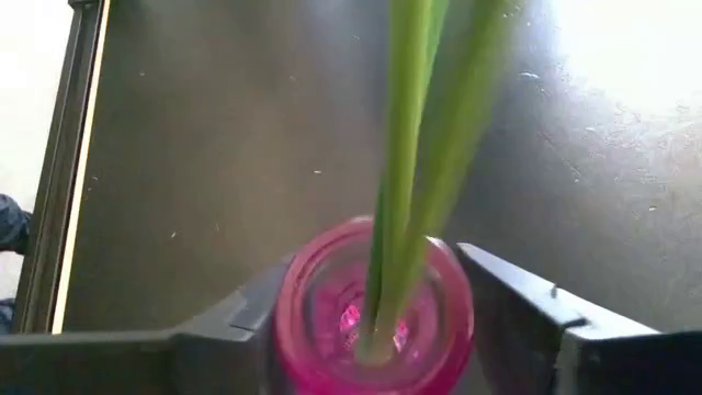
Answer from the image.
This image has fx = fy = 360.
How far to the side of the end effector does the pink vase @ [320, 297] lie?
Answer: Left by 1.9 centimetres.
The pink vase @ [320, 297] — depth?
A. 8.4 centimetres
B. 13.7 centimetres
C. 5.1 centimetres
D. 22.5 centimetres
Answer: A
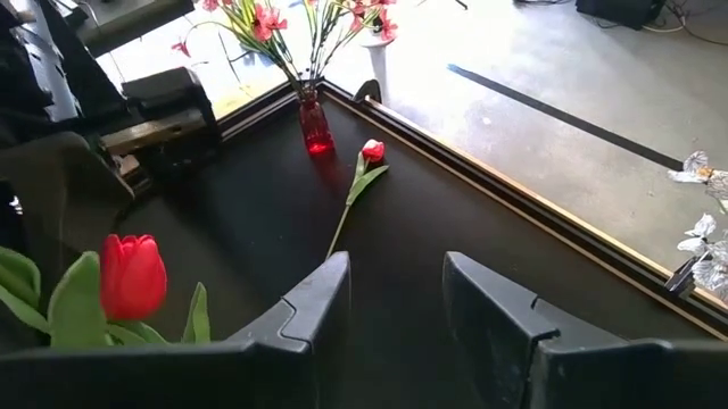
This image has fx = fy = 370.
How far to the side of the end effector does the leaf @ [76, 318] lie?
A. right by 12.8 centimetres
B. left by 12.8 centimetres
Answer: B
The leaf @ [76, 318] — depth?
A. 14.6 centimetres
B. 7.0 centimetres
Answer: A
